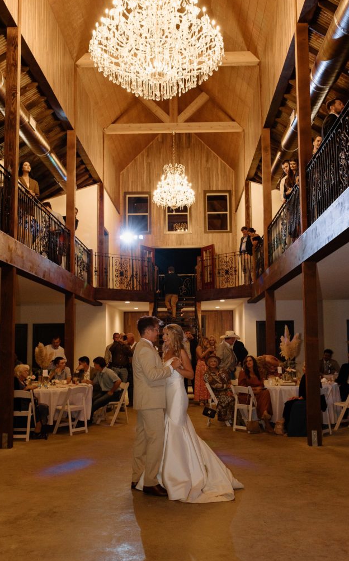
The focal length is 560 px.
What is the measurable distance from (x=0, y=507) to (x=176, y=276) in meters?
12.8

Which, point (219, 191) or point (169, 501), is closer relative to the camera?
point (169, 501)

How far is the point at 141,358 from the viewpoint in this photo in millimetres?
4942

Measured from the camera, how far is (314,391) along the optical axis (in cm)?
757

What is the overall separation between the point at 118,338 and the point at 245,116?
729cm

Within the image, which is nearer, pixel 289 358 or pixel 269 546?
pixel 269 546

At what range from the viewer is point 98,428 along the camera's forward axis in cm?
926

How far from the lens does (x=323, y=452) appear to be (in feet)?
22.6

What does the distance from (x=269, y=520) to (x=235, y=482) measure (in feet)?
3.08

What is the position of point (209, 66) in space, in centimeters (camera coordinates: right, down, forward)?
(53, -327, 855)

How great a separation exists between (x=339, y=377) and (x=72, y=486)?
19.9ft

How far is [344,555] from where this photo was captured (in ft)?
11.3

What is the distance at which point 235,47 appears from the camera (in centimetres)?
1291

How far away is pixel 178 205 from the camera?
53.8 feet

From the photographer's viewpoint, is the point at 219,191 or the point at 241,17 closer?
the point at 241,17

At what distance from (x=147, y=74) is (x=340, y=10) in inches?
118

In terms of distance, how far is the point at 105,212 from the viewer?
17179mm

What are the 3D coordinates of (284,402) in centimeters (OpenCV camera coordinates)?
(168, 186, 855)

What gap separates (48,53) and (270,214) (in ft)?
17.9

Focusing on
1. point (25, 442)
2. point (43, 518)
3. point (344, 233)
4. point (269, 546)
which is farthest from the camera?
point (25, 442)

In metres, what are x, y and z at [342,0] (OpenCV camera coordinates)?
(1.91, -3.19, 6.37)

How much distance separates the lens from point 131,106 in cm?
1743

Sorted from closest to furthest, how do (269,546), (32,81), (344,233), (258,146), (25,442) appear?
(269,546) → (344,233) → (25,442) → (32,81) → (258,146)
